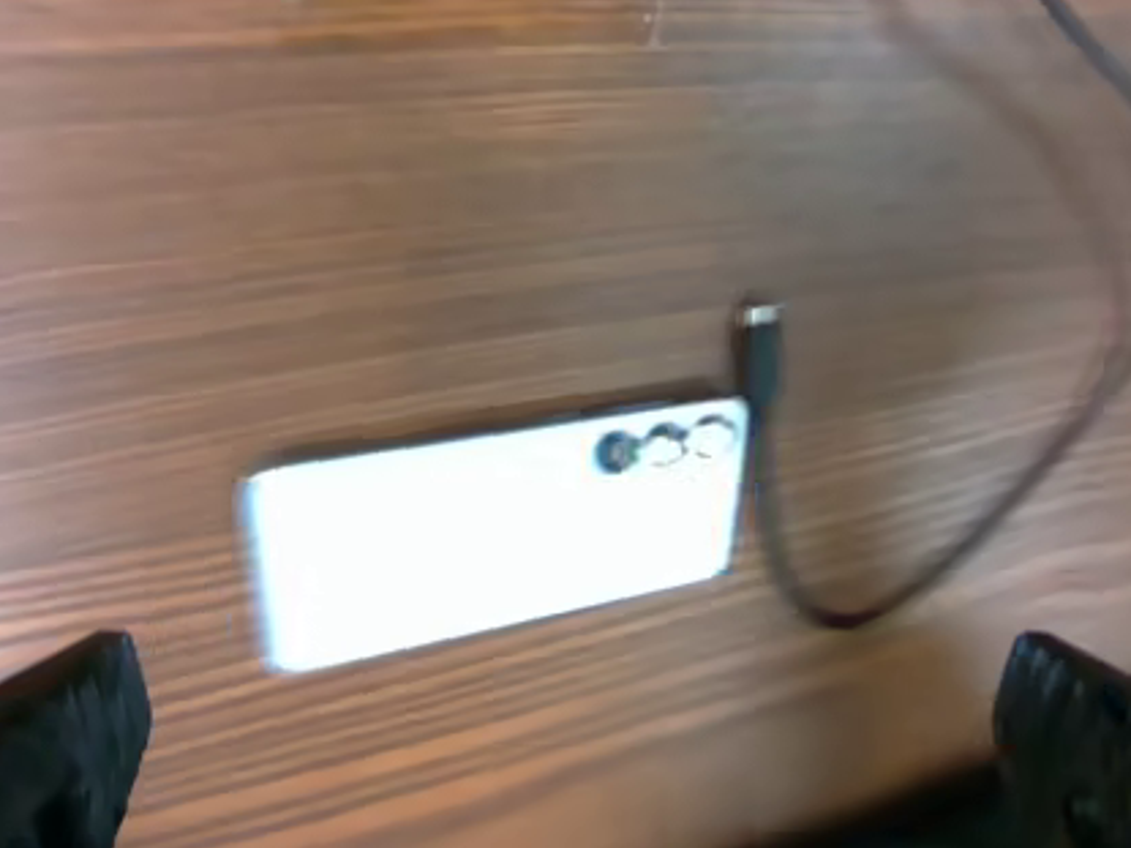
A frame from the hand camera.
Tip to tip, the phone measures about 15.1 centimetres.
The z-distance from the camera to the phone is 25.9 centimetres.
